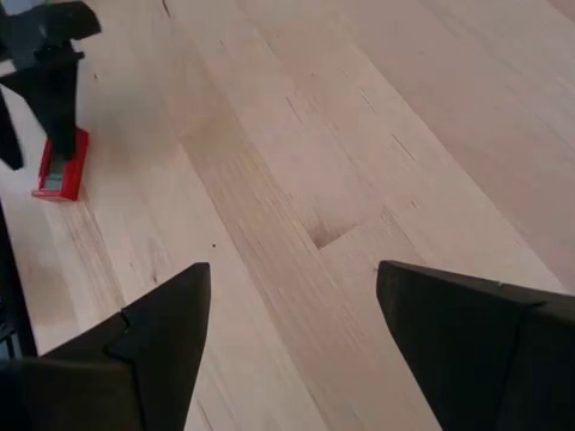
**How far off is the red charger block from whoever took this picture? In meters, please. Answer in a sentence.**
The distance between the lens and the red charger block is 0.323 meters.

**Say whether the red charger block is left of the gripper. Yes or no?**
Yes.

